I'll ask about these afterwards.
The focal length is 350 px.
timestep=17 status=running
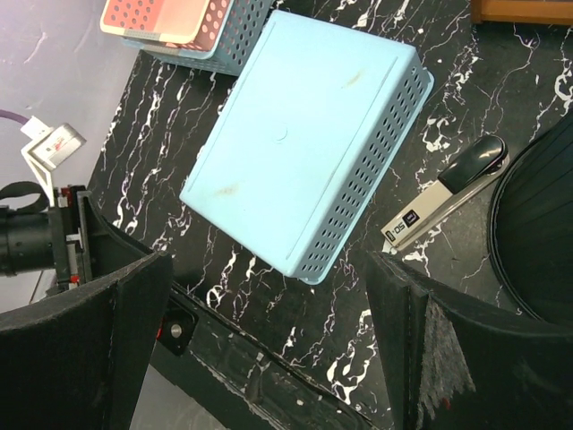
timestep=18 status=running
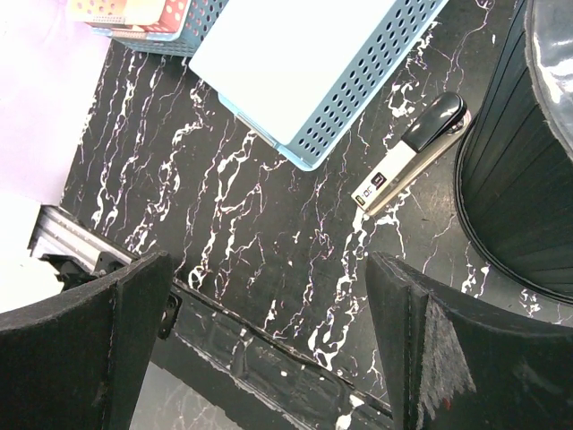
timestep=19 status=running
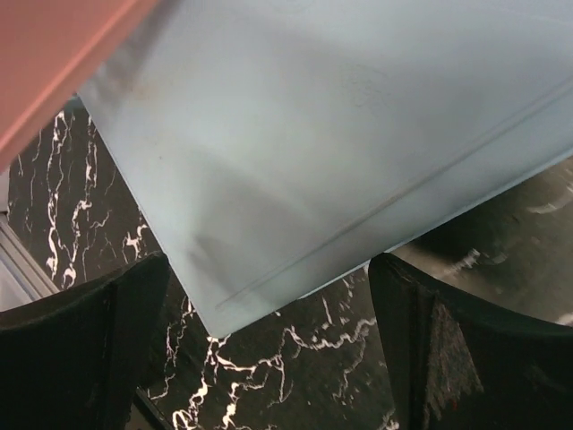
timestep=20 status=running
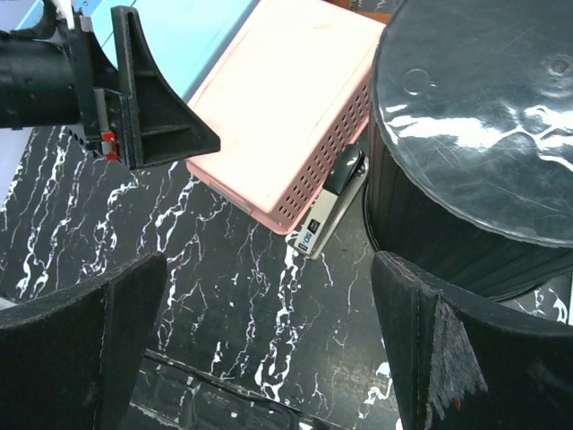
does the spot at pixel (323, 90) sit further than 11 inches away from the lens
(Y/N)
Y.

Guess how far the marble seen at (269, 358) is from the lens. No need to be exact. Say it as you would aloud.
Eighteen inches.

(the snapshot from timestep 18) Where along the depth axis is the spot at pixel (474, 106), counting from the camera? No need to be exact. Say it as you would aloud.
Fifteen inches.

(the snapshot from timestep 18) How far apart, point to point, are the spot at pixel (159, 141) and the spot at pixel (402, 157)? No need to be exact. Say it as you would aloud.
Sixteen inches.

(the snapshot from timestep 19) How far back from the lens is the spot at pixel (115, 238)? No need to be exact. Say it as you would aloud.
Fourteen inches.

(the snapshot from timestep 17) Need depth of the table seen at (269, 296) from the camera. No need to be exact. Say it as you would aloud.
Nineteen inches.

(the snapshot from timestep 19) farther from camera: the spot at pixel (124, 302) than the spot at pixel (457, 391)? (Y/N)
Y.

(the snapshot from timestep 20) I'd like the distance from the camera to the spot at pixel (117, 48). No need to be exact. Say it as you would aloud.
Eight inches.

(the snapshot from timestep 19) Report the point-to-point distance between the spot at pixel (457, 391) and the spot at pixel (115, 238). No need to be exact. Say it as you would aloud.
Fourteen inches.

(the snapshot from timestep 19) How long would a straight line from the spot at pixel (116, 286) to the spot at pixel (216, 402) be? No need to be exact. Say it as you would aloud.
Ten inches.

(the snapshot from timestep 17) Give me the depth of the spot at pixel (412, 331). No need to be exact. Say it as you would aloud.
Four inches.

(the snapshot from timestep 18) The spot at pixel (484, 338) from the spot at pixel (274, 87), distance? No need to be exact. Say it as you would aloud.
Fourteen inches.

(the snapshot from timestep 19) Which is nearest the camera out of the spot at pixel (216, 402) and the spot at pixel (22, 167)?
The spot at pixel (216, 402).

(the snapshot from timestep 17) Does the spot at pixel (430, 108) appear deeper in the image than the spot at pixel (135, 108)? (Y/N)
N.

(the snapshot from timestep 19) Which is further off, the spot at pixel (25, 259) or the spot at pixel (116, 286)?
The spot at pixel (25, 259).

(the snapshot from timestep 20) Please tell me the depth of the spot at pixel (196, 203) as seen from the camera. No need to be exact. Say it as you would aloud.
Twenty-one inches.

